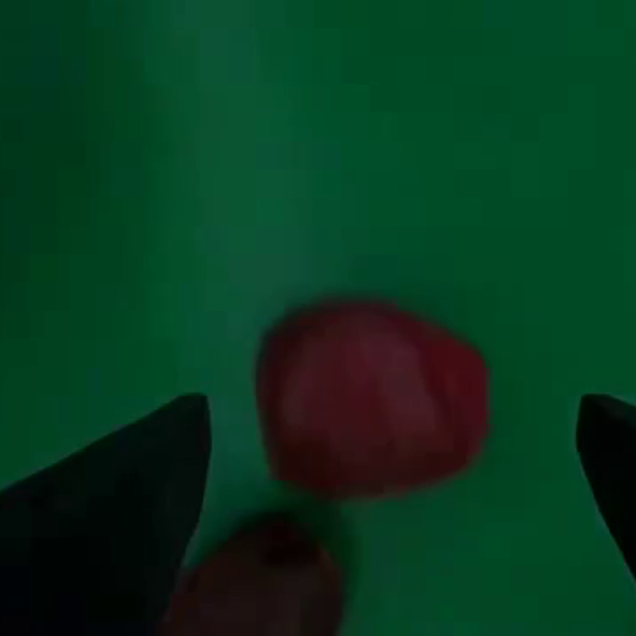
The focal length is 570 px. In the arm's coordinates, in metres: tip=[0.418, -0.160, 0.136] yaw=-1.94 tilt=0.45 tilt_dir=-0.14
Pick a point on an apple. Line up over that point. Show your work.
Apple: pixel (371, 398)
Going straight down, the gripper lands at: (405, 392)
Gap right in the picture ≈ -0.012 m
Gap up in the picture ≈ -0.002 m
Picture right, in the arm's axes = (cos(yaw), sin(yaw)) = (cos(-1.94), sin(-1.94)) = (-0.361, -0.933)
Picture up, in the arm's axes = (-sin(yaw), cos(yaw)) = (0.933, -0.361)
Move = gap right × picture right + gap up × picture up = -0.012 × (-0.361, -0.933) + (-0.002) × (0.933, -0.361) = (0.002, 0.012) m
Target = tip + move = (0.418, -0.160) + (0.002, 0.012) = (0.420, -0.148) m
Distance to move = √(0.002² + 0.012²) = 0.012 m
Lined up before the move (within 0.02 m)? 0.012 < 0.02, so yes
